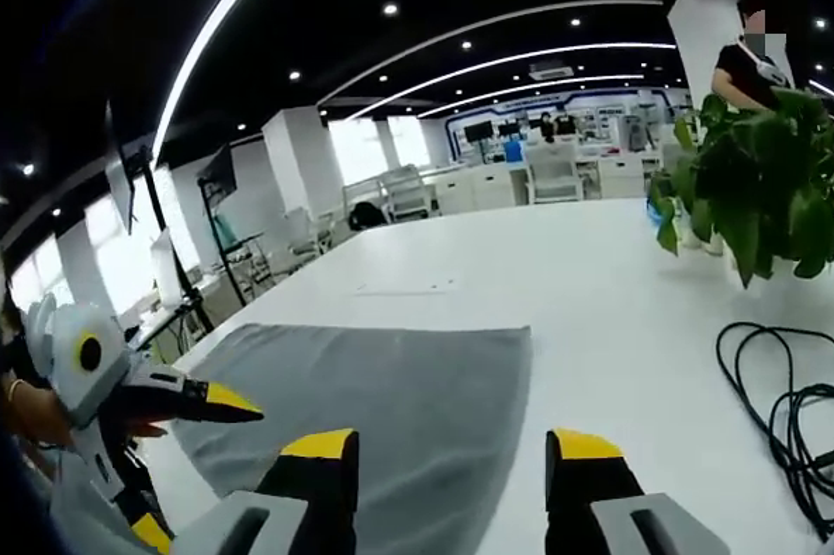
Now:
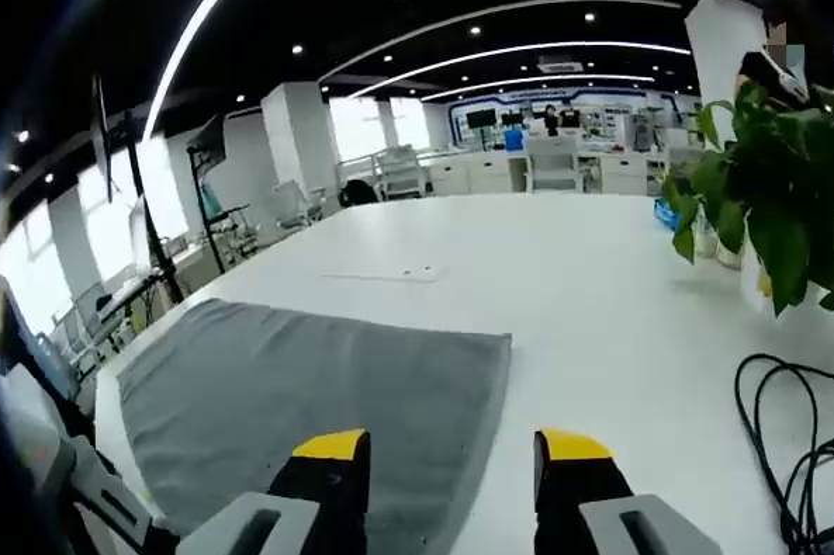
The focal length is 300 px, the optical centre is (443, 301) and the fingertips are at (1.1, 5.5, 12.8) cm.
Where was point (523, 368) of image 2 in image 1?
[541, 353]
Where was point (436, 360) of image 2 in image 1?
[467, 354]
